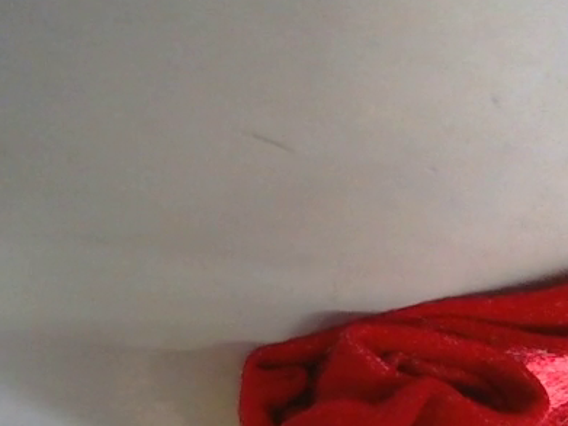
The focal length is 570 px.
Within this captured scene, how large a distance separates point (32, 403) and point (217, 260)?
0.04 meters

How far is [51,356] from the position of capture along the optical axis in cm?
7.1

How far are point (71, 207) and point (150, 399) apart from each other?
3.6 cm

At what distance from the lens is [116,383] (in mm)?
77

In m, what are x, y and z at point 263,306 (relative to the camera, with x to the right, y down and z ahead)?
(-0.003, 0.012, 0.072)

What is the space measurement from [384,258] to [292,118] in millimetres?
24

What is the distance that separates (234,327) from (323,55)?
38 millimetres

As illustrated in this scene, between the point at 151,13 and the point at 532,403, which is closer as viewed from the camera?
the point at 151,13

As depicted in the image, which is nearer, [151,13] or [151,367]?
[151,13]

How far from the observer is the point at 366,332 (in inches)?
2.96

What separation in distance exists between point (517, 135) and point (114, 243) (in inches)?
1.78

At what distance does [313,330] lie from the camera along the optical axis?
78 mm

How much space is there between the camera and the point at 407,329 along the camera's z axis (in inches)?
3.00

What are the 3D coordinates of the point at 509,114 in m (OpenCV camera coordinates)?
(0.024, -0.010, 0.060)

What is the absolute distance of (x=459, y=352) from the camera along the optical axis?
79mm

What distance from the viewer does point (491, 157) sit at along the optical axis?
0.06m

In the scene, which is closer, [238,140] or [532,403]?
[238,140]

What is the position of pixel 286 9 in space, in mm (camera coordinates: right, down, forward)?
(0, -17, 49)

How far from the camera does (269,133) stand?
5.6 cm

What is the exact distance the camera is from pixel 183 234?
2.45 inches
